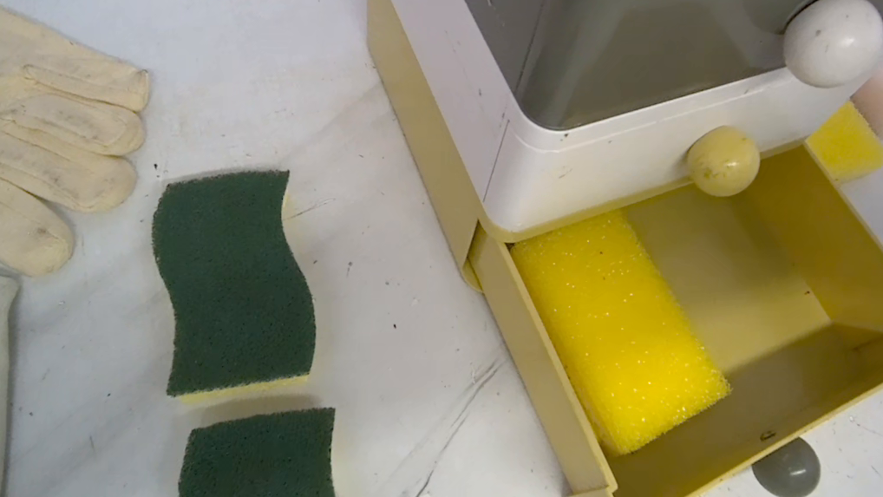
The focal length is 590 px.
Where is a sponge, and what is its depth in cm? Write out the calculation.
Location: (238, 287)
Edges: (223, 174), (244, 386)
Span in the image = sqrt((244 - 223)^2 + (386 - 174)^2) = 213 px
Real span ≈ 11.1 cm
Depth = focal length * real span / span in the image = 590 * 11.1 / 213 = 30.7 cm
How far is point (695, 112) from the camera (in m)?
0.234
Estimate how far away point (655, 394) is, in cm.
29.8
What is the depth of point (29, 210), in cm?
32.4
